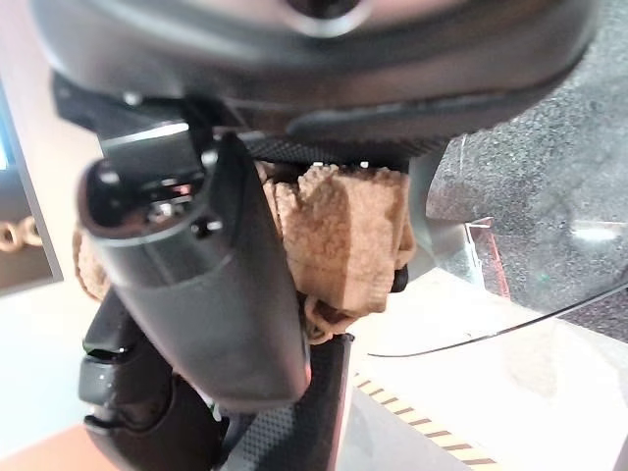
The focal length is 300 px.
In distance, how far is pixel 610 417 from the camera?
19.43 inches

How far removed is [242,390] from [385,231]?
2.63 inches

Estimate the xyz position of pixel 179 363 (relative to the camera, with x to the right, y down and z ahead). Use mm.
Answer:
(-35, 31, 77)

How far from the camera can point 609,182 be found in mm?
426

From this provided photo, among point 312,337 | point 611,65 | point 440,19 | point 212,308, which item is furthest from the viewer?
point 611,65

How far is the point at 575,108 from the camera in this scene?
436mm

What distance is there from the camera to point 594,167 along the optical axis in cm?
43.8

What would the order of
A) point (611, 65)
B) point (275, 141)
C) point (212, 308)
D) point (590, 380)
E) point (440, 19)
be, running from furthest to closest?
point (590, 380) > point (611, 65) > point (275, 141) > point (212, 308) > point (440, 19)

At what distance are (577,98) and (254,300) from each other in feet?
1.916

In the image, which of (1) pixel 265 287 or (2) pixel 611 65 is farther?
(2) pixel 611 65

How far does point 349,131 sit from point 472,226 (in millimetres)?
640

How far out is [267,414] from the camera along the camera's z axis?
0.155 m

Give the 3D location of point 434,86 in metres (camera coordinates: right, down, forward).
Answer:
(0.020, -0.026, 0.048)

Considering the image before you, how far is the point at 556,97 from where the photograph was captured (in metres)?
0.447

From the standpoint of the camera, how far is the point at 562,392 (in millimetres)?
548

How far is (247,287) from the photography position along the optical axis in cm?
6.7

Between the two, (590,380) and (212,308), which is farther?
(590,380)

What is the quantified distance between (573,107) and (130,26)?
0.599 meters

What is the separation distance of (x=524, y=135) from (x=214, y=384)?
61.1 cm

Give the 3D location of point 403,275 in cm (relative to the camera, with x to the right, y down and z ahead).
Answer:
(4.1, 1.4, 13.6)

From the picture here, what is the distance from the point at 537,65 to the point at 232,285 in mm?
67

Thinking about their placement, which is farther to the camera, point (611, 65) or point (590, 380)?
point (590, 380)

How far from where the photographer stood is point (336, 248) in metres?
0.103
